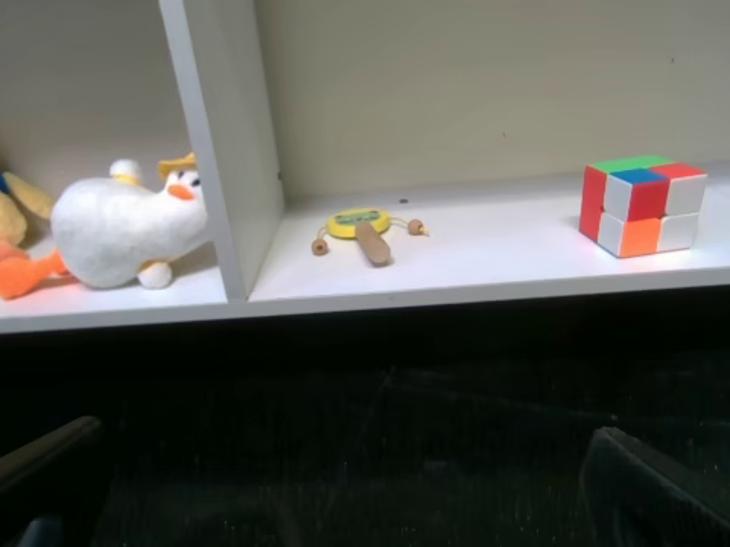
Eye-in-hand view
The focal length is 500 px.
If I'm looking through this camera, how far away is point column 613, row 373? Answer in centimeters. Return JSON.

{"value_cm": 33.9}

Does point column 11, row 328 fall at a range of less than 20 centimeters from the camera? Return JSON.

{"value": false}

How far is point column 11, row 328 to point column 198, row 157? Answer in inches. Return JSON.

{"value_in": 6.8}

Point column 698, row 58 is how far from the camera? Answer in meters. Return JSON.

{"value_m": 0.419}

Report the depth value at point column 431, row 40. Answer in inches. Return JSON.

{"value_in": 16.4}

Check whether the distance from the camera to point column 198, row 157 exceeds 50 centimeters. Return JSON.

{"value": false}

